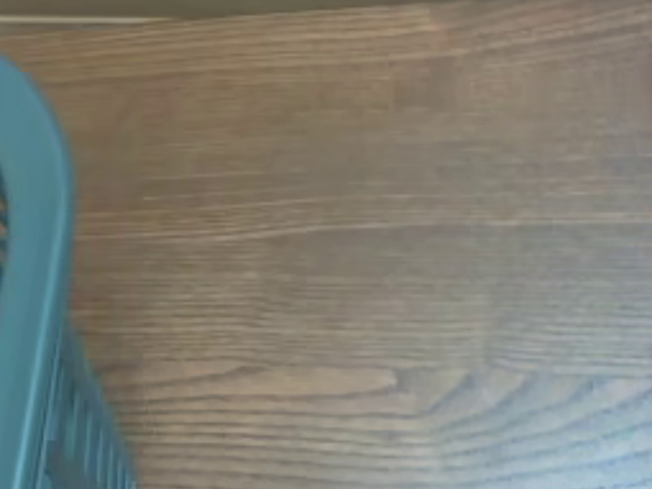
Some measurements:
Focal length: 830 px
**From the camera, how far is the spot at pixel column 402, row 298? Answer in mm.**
490 mm

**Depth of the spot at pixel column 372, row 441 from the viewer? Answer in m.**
0.451 m

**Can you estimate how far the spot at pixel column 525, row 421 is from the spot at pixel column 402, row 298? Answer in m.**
0.092 m

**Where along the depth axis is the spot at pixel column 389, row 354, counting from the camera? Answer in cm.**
47.4 cm

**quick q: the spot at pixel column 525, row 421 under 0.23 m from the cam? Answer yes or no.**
No

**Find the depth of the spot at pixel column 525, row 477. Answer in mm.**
442 mm

